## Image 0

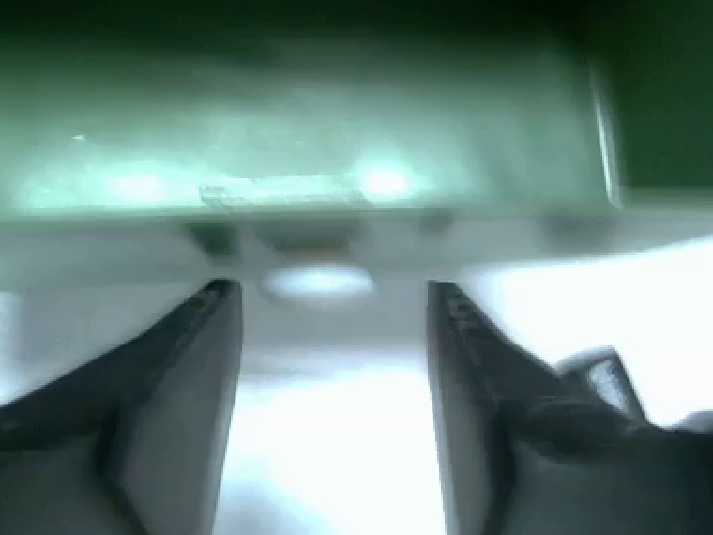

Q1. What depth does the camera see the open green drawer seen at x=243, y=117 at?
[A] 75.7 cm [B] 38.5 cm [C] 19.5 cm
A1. C

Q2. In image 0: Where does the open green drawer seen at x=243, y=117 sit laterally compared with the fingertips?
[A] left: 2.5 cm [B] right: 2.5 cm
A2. A

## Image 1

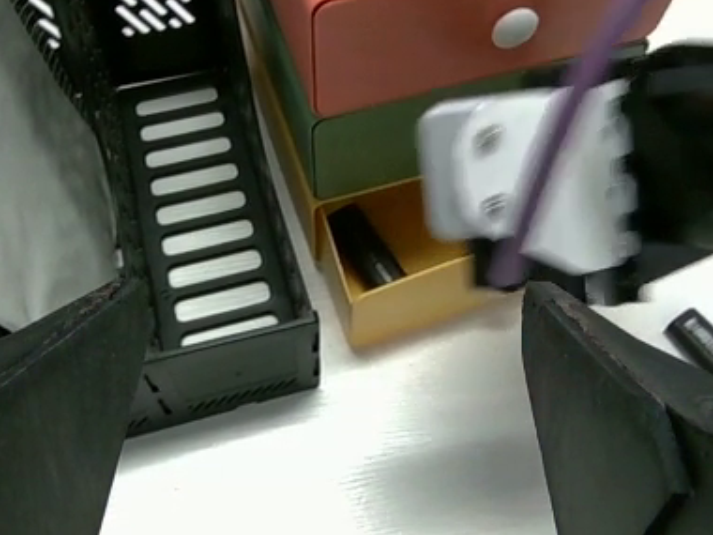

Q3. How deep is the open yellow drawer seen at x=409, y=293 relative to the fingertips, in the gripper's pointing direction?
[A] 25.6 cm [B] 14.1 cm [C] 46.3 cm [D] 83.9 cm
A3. B

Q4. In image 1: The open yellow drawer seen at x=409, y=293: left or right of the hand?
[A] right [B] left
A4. A

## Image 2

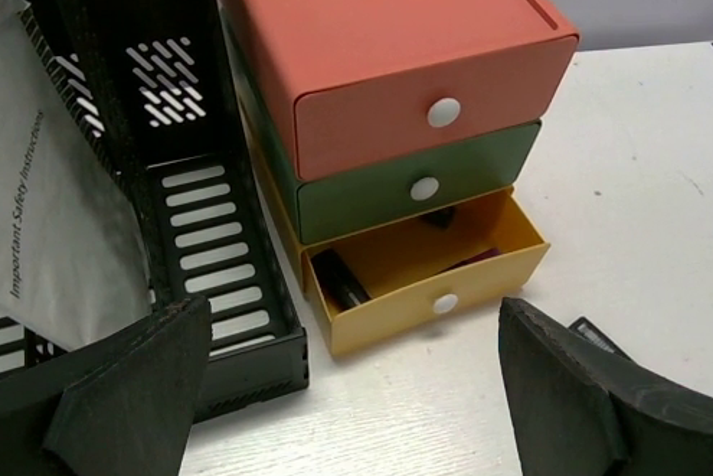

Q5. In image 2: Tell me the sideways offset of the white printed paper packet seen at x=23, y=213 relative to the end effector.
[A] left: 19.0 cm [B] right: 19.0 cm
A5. A

